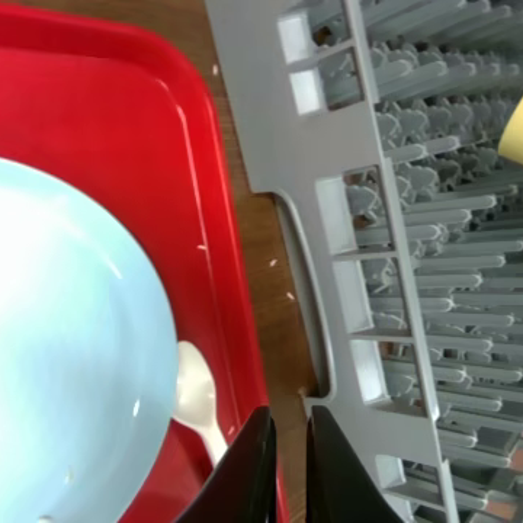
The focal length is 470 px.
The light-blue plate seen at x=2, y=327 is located 16.8 centimeters from the end effector's fingertips.
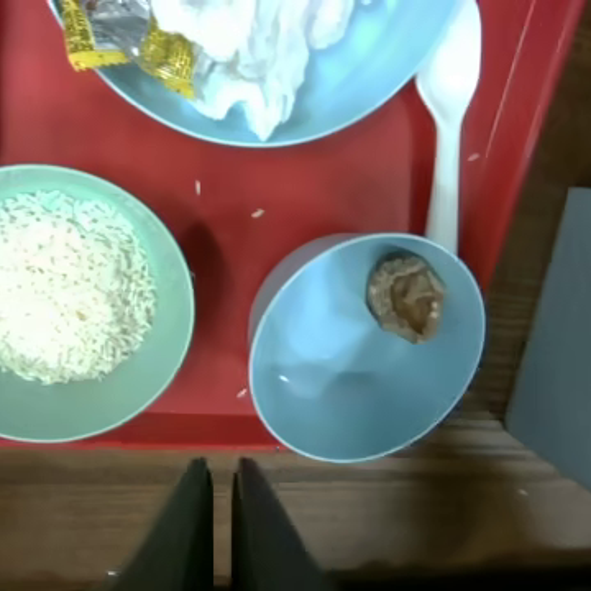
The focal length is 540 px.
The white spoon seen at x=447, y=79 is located 22.9 centimeters from the end effector's fingertips.
